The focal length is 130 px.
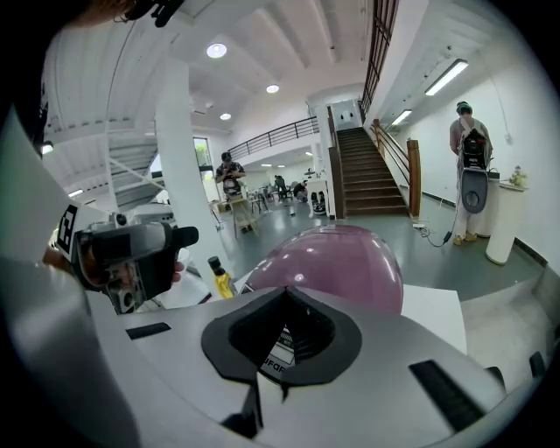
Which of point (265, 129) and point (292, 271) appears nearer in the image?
point (292, 271)

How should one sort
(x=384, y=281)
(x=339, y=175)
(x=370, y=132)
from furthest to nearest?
(x=370, y=132) > (x=339, y=175) > (x=384, y=281)

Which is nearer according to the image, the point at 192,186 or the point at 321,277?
the point at 321,277

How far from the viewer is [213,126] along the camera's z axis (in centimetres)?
557.2

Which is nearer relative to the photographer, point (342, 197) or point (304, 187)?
point (342, 197)

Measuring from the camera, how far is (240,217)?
8.384 ft

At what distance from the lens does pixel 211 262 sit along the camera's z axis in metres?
0.342

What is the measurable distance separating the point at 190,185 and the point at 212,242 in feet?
1.744

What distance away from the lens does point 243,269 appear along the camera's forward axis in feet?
5.057

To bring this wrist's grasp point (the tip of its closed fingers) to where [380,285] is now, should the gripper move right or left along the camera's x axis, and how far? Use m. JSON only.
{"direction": "right", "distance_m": 0.132}

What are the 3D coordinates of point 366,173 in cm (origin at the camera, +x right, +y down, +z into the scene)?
(192.3, -118.9, 280.2)

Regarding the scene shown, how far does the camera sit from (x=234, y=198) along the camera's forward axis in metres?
2.214

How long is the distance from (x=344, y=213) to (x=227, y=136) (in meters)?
7.914

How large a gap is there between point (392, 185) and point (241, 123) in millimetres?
7728

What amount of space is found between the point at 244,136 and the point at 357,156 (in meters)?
6.027

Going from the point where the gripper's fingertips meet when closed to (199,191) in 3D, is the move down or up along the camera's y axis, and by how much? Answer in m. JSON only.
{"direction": "up", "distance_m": 0.320}

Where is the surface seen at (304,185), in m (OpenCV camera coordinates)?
(0.603, -1.297, 4.401)

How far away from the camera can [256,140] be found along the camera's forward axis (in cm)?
625.9

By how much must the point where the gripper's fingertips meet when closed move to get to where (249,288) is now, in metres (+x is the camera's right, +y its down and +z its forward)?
(-0.054, 0.056, 0.096)

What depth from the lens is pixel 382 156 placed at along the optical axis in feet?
9.551

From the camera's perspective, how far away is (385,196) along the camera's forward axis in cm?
223.8

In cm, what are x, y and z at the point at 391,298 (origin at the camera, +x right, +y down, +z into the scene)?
(13.4, 9.7, 12.8)

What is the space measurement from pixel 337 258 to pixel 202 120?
26.779 feet

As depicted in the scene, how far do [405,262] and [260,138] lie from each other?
24.673 ft

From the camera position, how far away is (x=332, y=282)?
0.164 meters

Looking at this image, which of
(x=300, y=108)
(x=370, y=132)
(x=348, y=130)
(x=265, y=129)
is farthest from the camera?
(x=265, y=129)

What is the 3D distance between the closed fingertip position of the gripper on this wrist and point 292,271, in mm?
95
